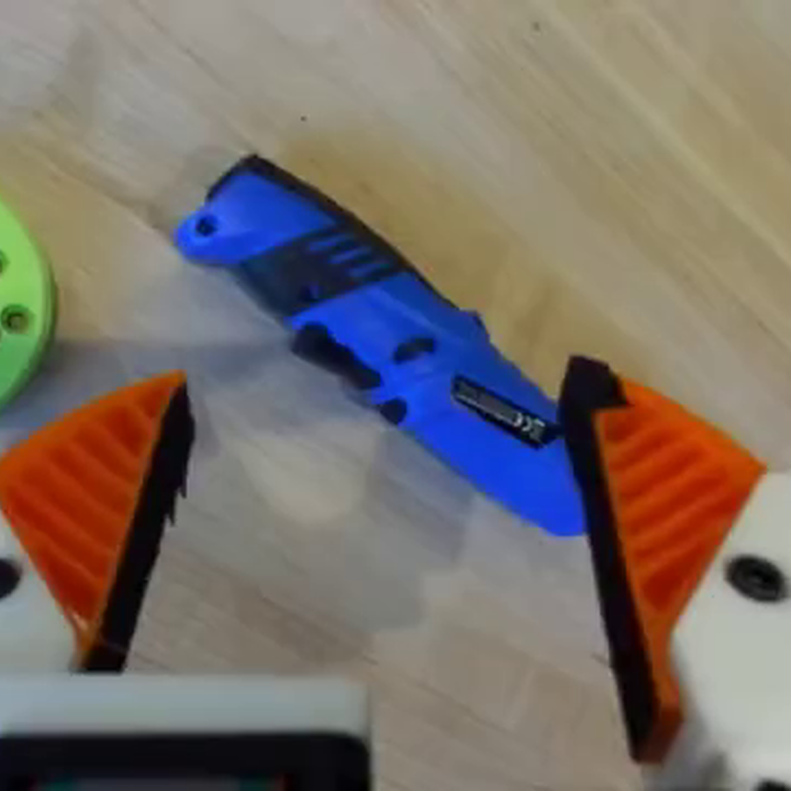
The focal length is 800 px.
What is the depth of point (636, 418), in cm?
15.5
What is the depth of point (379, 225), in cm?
33.2
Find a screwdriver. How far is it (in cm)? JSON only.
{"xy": [379, 341], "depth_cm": 28.8}
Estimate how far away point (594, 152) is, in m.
0.380
